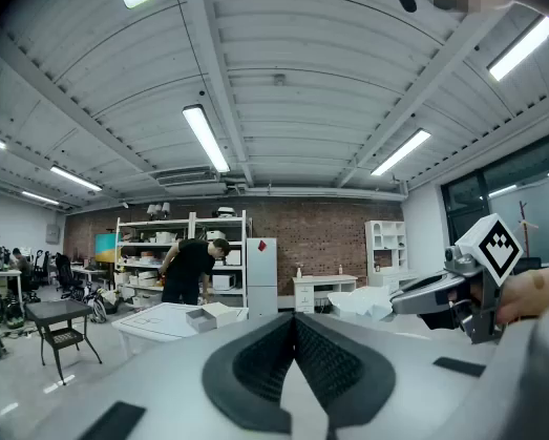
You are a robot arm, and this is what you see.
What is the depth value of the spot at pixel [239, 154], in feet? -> 7.7
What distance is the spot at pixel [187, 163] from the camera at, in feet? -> 9.1
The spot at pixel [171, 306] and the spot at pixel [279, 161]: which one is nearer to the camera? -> spot at pixel [171, 306]
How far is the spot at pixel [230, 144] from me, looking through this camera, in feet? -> 7.8
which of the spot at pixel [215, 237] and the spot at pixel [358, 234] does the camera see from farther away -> spot at pixel [358, 234]
